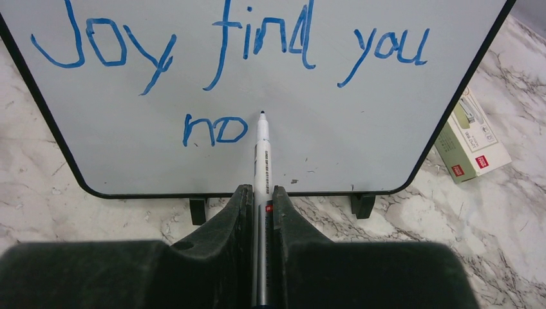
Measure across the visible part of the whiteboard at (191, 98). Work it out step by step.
True size ≈ 29.6 cm
Edges: (35, 98), (456, 98)
Size in pixels = 456 − 35 = 421 px
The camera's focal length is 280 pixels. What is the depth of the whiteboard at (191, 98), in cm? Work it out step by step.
Distance = focal length × true size / size in pixels = 280 × 29.6 / 421 = 19.7 cm
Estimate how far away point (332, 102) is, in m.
0.204
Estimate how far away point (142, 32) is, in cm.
16.3
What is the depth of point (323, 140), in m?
0.226
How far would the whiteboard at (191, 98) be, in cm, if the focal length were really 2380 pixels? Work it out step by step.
Distance = focal length × true size / size in pixels = 2380 × 29.6 / 421 = 167.3 cm
